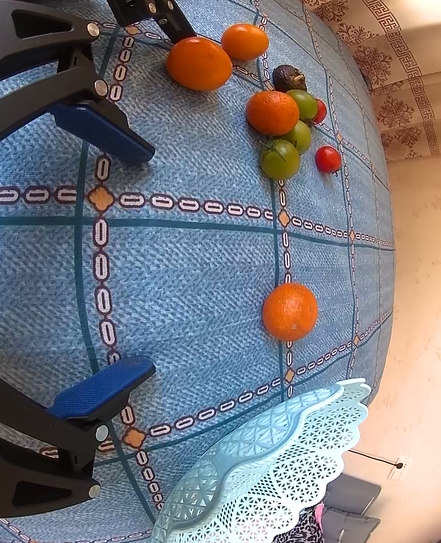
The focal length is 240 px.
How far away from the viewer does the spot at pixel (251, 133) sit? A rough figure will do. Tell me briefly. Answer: The camera is 15 cm from the spot at pixel (251, 133).
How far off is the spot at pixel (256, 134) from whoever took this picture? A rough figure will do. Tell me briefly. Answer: Depth: 16 cm.
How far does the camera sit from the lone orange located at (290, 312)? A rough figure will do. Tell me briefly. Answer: 14 cm or so.
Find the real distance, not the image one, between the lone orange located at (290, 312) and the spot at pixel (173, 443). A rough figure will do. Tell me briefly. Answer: About 11 cm apart.
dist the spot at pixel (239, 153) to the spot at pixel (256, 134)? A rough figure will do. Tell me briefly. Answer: ~3 cm
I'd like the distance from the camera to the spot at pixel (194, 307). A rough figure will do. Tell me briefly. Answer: Its depth is about 13 cm.
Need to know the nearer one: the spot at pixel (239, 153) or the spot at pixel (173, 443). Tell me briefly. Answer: Looks like the spot at pixel (173, 443).
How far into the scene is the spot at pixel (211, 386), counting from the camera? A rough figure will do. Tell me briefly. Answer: The spot at pixel (211, 386) sits about 13 cm away.
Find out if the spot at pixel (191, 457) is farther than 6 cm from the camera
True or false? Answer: True
